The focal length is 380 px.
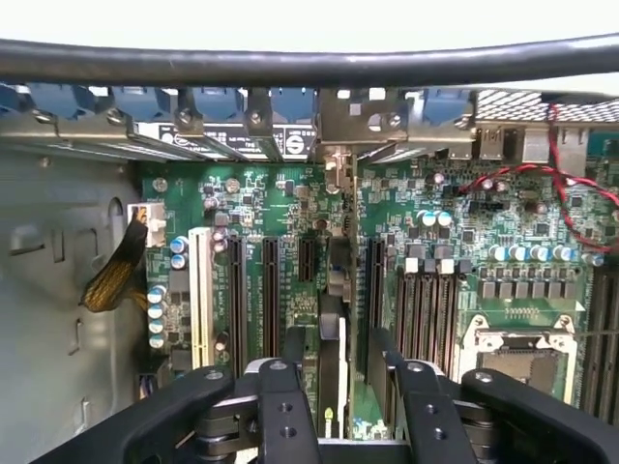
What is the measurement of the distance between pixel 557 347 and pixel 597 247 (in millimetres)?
67

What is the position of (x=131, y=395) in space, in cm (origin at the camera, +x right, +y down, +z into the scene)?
(-10.5, 9.4, 22.3)

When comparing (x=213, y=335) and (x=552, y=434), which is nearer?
(x=552, y=434)

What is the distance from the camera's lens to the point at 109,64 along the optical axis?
67mm

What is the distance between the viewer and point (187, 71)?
0.225 feet

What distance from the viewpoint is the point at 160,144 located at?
0.140 metres

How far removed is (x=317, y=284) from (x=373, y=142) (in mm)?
131

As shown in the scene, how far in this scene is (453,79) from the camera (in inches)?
2.80

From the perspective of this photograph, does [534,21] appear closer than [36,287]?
Yes

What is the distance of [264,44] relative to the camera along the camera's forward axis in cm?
6.8

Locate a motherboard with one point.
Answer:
(445, 209)

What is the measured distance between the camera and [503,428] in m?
0.092

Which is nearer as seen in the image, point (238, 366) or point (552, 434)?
point (552, 434)

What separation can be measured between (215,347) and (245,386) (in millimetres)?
136

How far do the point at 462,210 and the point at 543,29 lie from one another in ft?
0.549

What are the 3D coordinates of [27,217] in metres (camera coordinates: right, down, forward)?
(-0.102, -0.007, 0.137)

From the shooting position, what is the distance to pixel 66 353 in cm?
16.2

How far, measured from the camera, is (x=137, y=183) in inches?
8.90

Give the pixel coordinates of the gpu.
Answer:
(335, 291)
